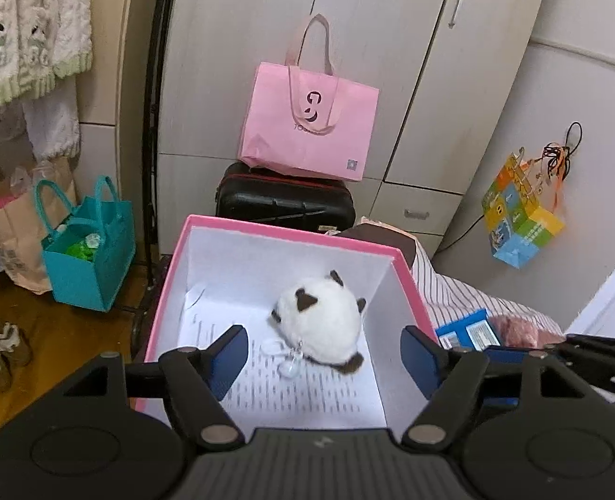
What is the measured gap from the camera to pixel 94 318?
103.0 cm

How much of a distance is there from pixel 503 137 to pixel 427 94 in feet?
1.101

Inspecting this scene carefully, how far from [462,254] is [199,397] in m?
1.292

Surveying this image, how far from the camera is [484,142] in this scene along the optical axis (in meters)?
1.066

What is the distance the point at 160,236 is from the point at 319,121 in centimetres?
65.6

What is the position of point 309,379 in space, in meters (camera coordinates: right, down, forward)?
(0.002, 0.123, 0.323)

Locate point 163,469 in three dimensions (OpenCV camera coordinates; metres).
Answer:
(-0.024, 0.037, 0.047)

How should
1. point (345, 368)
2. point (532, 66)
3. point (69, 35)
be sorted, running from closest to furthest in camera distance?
point (345, 368) → point (69, 35) → point (532, 66)

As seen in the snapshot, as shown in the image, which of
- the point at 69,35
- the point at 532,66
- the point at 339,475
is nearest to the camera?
the point at 339,475

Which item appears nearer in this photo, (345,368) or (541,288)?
(345,368)

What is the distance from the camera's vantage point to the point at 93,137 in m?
0.956

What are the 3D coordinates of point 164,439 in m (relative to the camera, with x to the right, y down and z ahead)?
(-0.028, 0.036, 0.056)

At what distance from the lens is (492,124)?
1.022 m

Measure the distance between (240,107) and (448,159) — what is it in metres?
0.689

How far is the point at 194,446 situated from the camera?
0.190 ft

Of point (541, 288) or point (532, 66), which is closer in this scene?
point (541, 288)

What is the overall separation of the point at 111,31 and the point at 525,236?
127.2cm

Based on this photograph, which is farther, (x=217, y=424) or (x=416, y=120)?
(x=416, y=120)

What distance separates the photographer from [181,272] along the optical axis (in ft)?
0.965

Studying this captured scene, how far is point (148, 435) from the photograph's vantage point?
0.056 m

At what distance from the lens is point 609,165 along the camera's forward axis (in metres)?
0.599

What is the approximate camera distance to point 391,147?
3.393 feet

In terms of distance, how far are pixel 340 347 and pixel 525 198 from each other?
0.727 metres
